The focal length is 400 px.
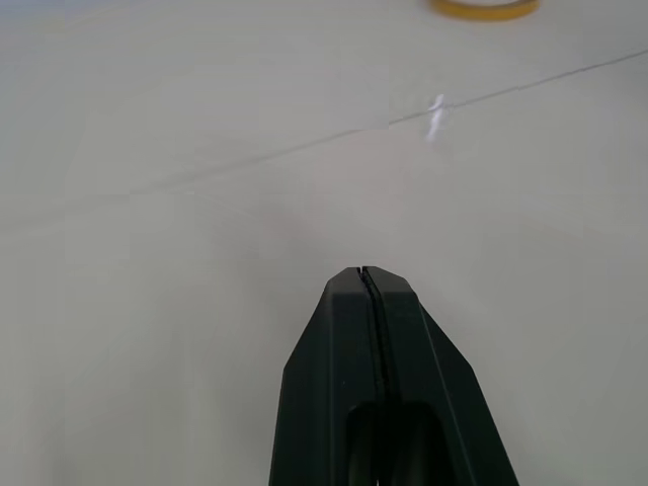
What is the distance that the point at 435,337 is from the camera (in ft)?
0.222

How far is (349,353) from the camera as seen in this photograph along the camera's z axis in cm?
6.3

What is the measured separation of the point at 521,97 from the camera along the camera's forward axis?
0.941ft

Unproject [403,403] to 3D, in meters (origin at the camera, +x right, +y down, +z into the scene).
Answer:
(0.011, 0.023, 0.057)

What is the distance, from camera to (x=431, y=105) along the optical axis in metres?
0.289

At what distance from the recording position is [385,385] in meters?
0.060

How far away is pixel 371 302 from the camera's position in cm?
7.4

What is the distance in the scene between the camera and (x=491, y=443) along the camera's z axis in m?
0.056

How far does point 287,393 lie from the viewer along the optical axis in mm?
61

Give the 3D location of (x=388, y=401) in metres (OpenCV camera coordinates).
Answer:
(0.009, 0.023, 0.059)

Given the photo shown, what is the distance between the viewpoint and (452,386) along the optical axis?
0.060 m

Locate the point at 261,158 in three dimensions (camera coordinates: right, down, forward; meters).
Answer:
(-0.041, -0.057, 0.261)
